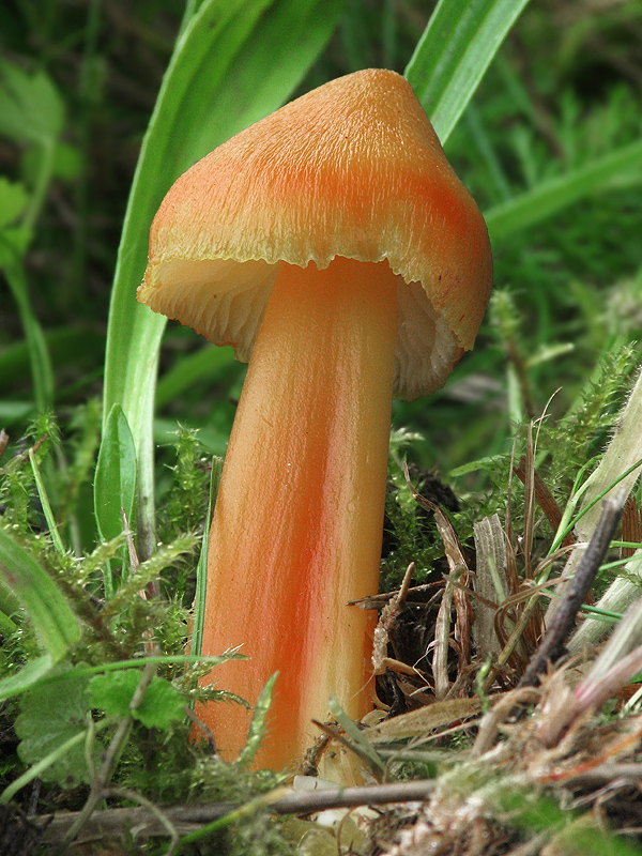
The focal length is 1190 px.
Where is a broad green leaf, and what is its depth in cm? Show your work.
Pixel: (115, 475)
Edges: (110, 539), (119, 404)
Apparent size = √((119 - 110)² + (539 - 404)²) = 135 px
Real size ≈ 1.6 cm
Depth = focal length · real size / apparent size = 1190 · 1.6 / 135 = 14.1 cm
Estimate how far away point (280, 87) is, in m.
0.161
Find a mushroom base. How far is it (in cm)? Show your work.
Pixel: (304, 506)
Edges: (270, 763), (338, 258)
Apparent size = √((338 - 270)² + (763 - 258)²) = 510 px
Real size ≈ 5.6 cm
Depth = focal length · real size / apparent size = 1190 · 5.6 / 510 = 13.1 cm
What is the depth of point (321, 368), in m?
0.132
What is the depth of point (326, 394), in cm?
13.2
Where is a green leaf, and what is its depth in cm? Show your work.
Pixel: (203, 561)
Edges: (195, 653), (214, 456)
Apparent size = √((214 - 195)² + (653 - 456)²) = 198 px
Real size ≈ 2.1 cm
Depth = focal length · real size / apparent size = 1190 · 2.1 / 198 = 12.6 cm
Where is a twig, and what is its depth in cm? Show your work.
Pixel: (218, 811)
Edges: (32, 821), (433, 789)
Apparent size = √((433 - 32)² + (821 - 789)²) = 402 px
Real size ≈ 3.6 cm
Depth = focal length · real size / apparent size = 1190 · 3.6 / 402 = 10.7 cm
